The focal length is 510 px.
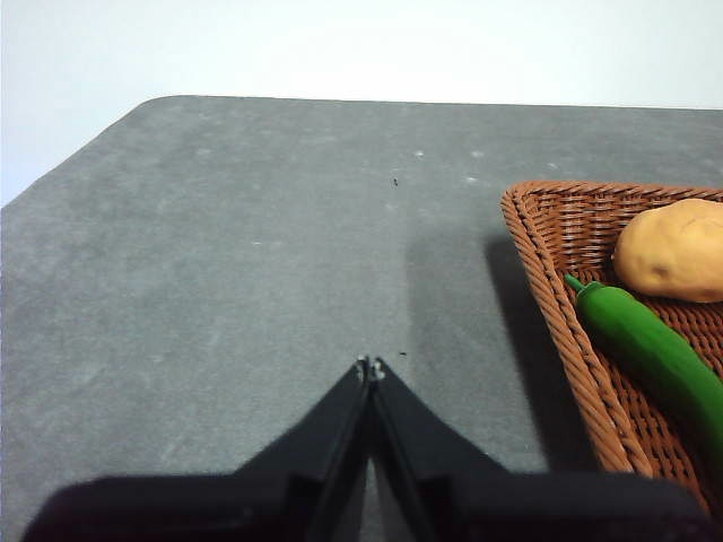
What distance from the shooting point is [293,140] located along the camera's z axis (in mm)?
592

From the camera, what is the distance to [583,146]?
60.2cm

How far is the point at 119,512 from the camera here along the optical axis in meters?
0.052

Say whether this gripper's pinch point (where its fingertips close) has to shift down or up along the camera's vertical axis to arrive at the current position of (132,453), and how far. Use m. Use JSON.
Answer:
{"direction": "down", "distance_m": 0.059}

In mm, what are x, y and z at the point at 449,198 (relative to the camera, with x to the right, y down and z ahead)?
(74, -69, 480)

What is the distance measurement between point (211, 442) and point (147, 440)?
3.1 centimetres

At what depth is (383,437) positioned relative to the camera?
0.100m

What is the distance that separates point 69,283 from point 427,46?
54.0 centimetres

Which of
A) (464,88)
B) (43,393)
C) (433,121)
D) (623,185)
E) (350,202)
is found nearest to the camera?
(43,393)

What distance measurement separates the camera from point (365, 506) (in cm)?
22.5

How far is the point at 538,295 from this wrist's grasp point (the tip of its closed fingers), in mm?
154

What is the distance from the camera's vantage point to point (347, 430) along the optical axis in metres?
0.092

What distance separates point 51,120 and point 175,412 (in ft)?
2.142

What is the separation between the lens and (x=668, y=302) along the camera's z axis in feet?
1.082

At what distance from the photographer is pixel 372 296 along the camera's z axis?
1.152 feet

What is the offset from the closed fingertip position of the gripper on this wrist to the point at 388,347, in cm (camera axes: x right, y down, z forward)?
(1.1, 1.9, 17.6)

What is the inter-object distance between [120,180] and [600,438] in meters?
0.467

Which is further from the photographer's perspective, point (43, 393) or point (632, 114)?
point (632, 114)

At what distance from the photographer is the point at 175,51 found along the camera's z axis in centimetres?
68.7

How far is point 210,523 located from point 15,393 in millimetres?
282

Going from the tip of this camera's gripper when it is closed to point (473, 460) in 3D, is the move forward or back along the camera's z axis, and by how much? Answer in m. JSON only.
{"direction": "back", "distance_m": 0.051}

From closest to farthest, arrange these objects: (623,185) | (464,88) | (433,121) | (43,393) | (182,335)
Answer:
(43,393)
(182,335)
(623,185)
(433,121)
(464,88)

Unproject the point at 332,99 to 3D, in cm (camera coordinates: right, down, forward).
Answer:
(-5.3, -24.4, 73.0)

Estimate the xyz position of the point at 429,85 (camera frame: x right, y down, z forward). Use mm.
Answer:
(84, -261, 720)

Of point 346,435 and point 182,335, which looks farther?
point 182,335

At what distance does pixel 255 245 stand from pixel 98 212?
0.148 meters

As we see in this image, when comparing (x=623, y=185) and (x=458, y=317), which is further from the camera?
(x=623, y=185)
